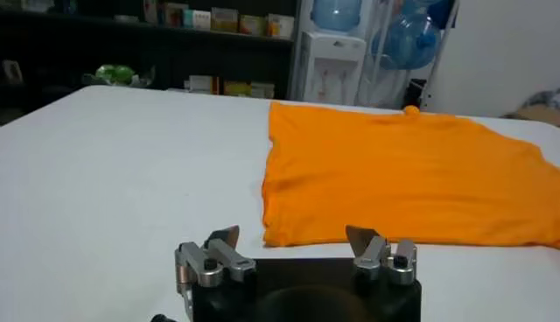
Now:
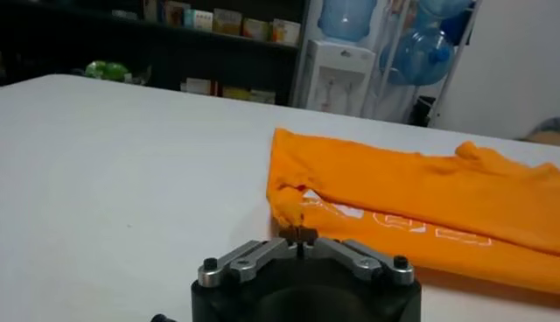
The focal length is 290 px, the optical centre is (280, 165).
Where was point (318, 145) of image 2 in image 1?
[315, 131]
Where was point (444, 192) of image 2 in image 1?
[414, 162]
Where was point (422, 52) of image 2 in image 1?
[410, 37]
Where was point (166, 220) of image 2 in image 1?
[211, 190]
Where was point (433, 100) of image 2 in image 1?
[424, 82]
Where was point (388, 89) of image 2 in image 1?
[380, 74]
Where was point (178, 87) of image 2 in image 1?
[182, 85]
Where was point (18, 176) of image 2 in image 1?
[101, 166]
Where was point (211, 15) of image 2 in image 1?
[209, 14]
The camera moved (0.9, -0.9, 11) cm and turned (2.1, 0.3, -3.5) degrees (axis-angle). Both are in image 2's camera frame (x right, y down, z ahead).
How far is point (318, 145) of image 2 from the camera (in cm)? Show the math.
Same point in image 1: (315, 131)
Lens distortion: small
With the camera's turn undone = (315, 131) rotated by (-2.1, -0.3, 3.5) degrees = (315, 144)
Shift in x = 315 − 318 = -3 px, too small to triangulate
Depth ≈ 43.4 cm
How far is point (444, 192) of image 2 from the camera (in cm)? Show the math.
Same point in image 1: (414, 162)
Lens distortion: small
With the camera's turn undone = (414, 162) rotated by (-2.1, -0.3, 3.5) degrees = (412, 181)
Shift in x = 412 − 444 = -32 px
Pixels from centre = 412 − 280 = 132 px
Depth = (focal length × move right − pixels from centre × move ahead) ÷ shift = (290 × 0.9 − 132 × 11) ÷ (-32) = (261 − 1452) ÷ (-32) = -1191 ÷ (-32) = 37.2 cm
